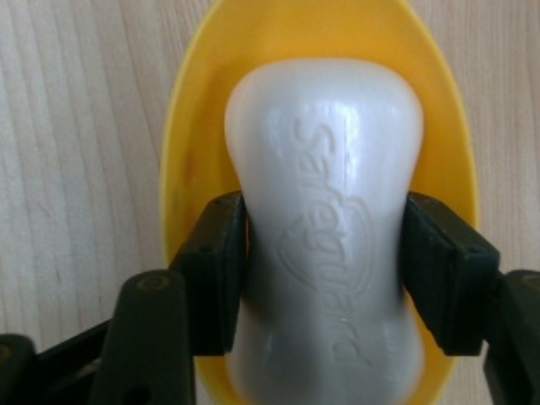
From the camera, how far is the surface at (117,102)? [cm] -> Depth: 13.6 centimetres.
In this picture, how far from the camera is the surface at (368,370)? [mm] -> 79 millimetres.
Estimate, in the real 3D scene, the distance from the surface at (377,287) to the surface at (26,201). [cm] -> Best guess: 12.8 centimetres.
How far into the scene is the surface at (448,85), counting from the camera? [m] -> Close to 0.137 metres.
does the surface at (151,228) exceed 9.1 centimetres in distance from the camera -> Yep
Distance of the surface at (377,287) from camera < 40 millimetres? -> Nope
